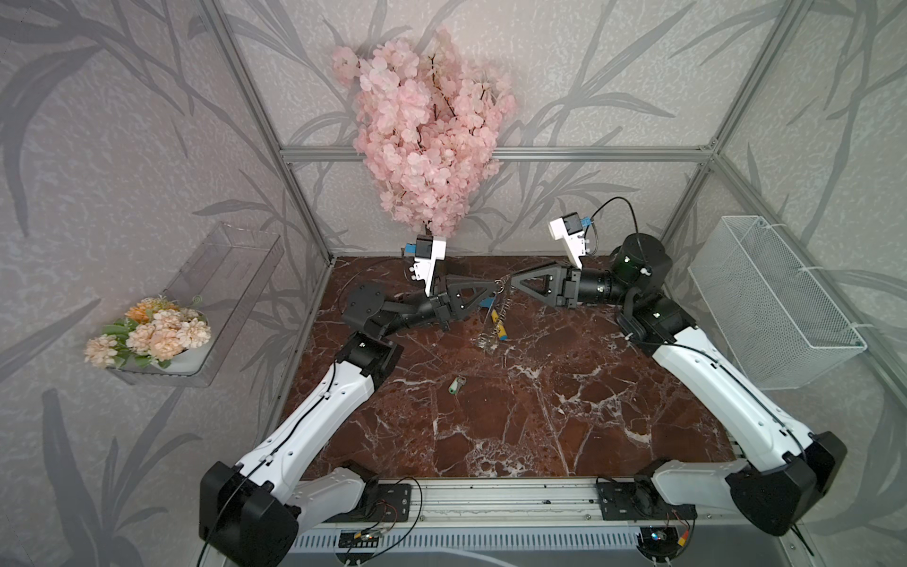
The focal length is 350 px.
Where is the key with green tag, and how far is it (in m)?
(458, 382), 0.929 m
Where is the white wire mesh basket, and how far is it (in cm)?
(763, 327), 79.2 cm
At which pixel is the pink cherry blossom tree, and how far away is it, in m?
(427, 144), 0.763 m
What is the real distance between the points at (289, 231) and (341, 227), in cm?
17.0
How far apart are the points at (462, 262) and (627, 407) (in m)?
0.67
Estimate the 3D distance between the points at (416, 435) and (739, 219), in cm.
91.0
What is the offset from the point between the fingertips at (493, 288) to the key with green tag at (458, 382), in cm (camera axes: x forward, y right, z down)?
35.5, -7.8, 25.5
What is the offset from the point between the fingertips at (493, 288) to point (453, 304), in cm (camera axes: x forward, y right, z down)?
-1.6, -6.5, 2.6
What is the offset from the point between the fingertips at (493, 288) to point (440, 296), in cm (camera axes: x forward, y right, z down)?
-5.1, -8.3, 1.2
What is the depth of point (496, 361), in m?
0.97
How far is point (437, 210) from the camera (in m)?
0.77
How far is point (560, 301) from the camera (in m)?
0.54
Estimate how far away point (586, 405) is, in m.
0.89
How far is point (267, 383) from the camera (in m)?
0.94
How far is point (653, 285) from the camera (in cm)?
50.2
